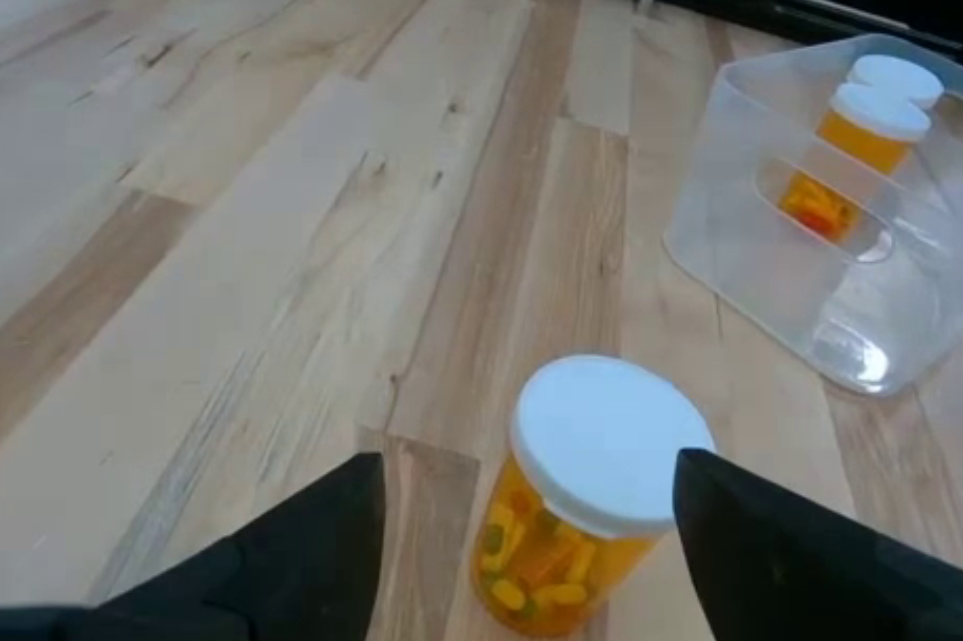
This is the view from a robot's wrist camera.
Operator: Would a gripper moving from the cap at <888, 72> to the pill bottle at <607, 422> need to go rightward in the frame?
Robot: no
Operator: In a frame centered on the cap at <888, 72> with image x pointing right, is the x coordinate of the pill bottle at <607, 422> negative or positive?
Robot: negative
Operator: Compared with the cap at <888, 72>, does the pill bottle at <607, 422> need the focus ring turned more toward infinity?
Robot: no
